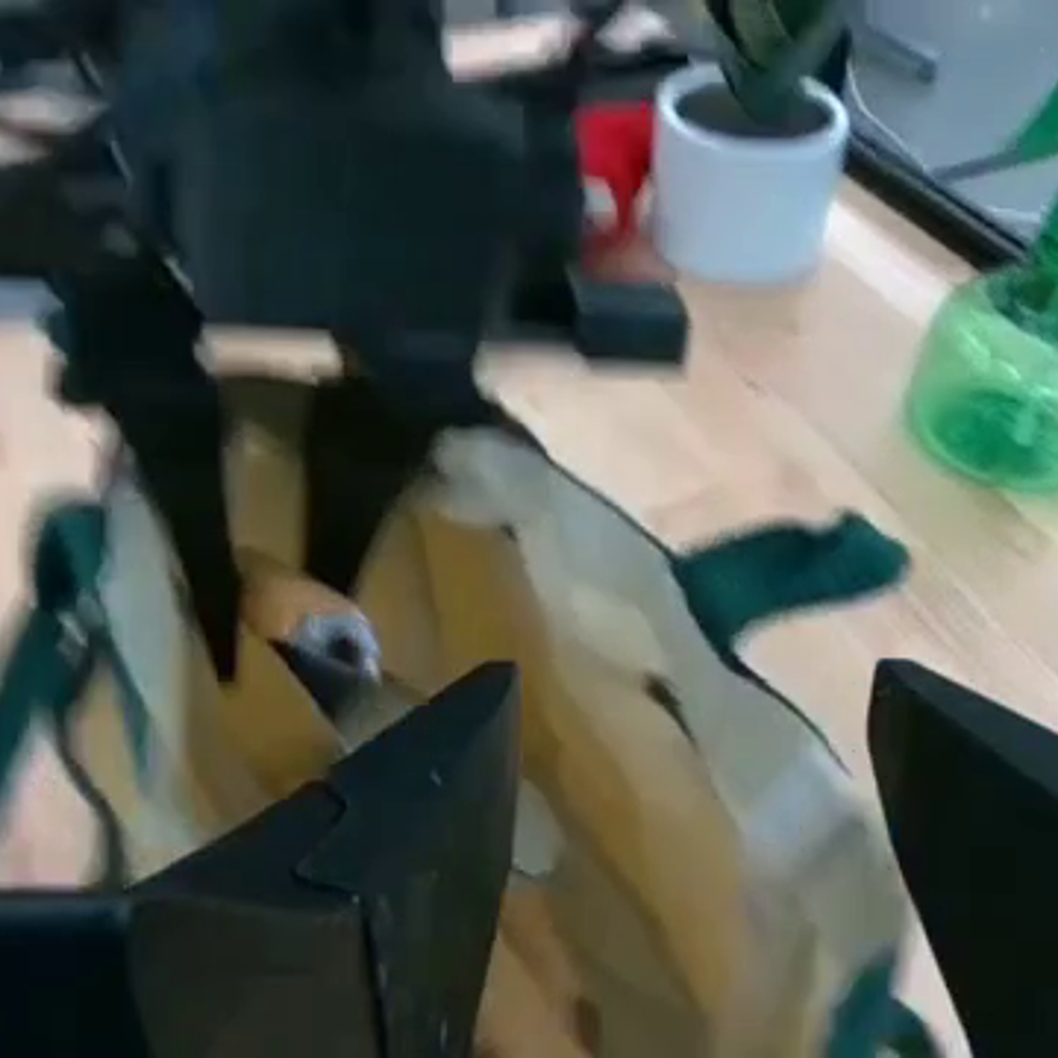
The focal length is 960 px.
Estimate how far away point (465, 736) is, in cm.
8.4
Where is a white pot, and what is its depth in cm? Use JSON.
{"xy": [742, 189], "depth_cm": 45.7}
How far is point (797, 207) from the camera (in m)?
0.469
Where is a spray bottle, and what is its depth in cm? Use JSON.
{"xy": [1027, 377], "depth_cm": 37.4}
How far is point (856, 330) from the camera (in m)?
0.472
